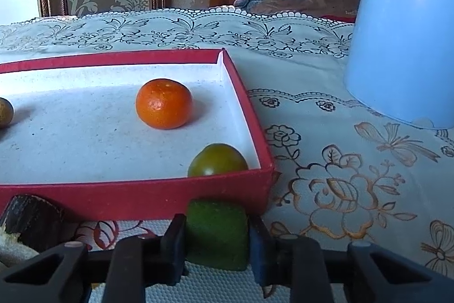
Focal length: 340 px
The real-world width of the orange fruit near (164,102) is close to 1.7 in.
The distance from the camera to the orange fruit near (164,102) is 9.5 in.
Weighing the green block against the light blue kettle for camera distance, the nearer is the green block.
